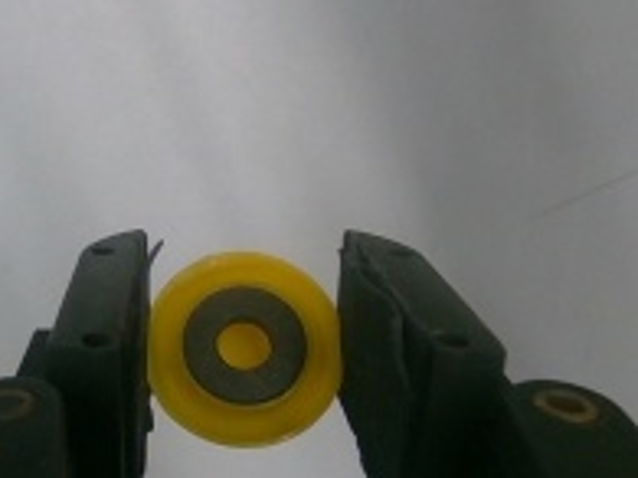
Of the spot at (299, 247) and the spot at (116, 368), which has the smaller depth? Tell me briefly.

The spot at (116, 368) is the nearer one.

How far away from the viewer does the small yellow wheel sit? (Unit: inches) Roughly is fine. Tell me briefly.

4 in or so.

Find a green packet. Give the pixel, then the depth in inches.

I don't see a green packet.

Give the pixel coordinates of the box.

I don't see the box anywhere in the frame.

